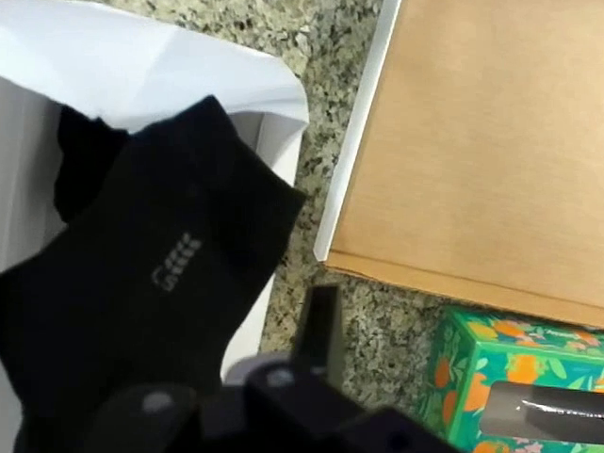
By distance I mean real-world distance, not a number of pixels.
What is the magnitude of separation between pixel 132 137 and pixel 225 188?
0.04m

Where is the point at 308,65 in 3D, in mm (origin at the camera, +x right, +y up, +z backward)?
(7, 138, -600)

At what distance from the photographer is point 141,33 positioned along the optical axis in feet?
1.22

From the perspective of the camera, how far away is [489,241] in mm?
659

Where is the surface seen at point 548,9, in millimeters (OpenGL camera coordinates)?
(223, 197, -607)

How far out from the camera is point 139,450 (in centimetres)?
10.0

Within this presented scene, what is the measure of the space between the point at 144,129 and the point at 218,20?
34.4cm

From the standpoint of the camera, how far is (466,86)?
0.62 metres

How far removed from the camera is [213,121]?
0.26 meters

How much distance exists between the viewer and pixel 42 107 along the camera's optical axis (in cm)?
45.3

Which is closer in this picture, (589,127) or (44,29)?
(44,29)

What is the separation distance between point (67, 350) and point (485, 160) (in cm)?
46.6

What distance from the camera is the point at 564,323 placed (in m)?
0.68

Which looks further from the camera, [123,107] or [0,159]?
[0,159]

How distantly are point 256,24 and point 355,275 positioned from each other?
235 mm

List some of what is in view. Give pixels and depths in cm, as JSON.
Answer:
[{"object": "sock", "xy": [140, 272], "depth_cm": 26.3}]

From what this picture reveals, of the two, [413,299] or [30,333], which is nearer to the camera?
[30,333]

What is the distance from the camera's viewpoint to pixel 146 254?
0.26 m
